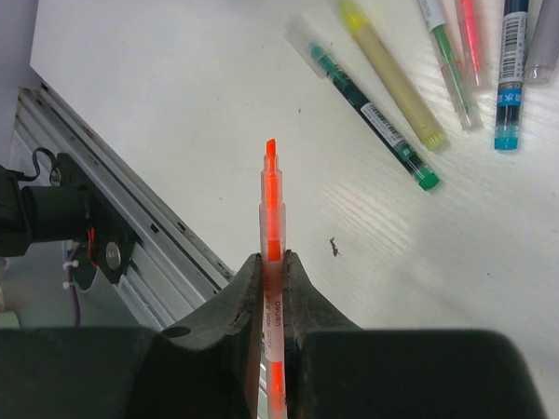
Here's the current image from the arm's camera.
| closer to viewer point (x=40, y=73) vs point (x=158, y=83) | point (x=158, y=83) |
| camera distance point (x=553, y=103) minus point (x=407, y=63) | -1.6 inches |
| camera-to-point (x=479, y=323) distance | 7.0 inches |
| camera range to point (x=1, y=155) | 24.2 inches |
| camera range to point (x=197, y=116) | 12.2 inches |
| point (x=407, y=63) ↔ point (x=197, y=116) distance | 7.0 inches |
